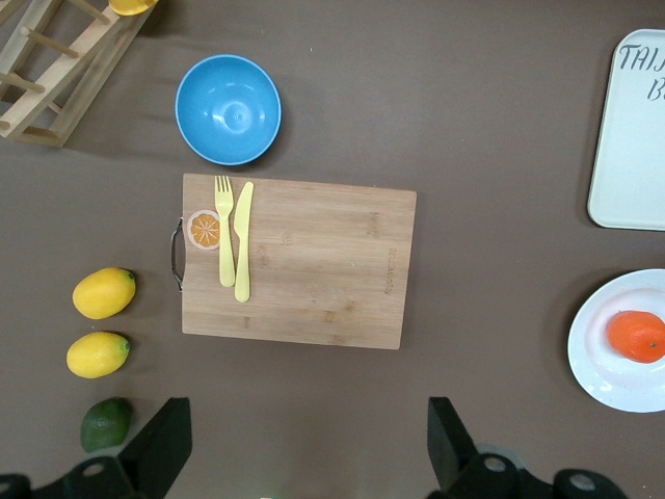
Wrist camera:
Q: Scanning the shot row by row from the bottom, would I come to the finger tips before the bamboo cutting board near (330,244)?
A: yes
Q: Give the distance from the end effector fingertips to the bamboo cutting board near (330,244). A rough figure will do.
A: 422 millimetres
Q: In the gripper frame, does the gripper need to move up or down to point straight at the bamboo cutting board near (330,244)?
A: up
